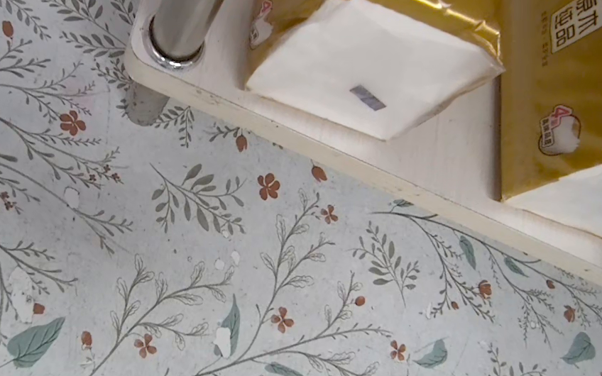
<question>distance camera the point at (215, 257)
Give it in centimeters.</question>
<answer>28 cm</answer>
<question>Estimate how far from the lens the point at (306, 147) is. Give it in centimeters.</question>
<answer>26 cm</answer>
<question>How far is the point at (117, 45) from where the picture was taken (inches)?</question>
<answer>11 in</answer>
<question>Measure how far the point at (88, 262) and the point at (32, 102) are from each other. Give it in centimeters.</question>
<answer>9 cm</answer>
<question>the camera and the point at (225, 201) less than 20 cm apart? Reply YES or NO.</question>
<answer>NO</answer>
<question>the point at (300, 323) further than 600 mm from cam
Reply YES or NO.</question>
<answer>NO</answer>
